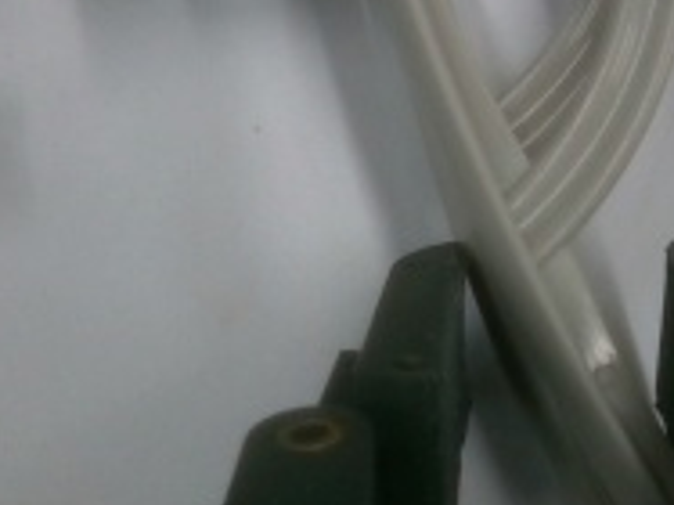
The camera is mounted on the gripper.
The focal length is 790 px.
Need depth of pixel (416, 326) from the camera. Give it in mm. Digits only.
76
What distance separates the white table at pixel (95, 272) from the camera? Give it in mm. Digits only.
116
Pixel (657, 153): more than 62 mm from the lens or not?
yep
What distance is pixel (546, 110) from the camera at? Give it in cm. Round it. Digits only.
10
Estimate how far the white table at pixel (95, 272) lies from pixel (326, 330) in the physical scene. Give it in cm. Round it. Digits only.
3
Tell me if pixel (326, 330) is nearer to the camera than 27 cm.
yep
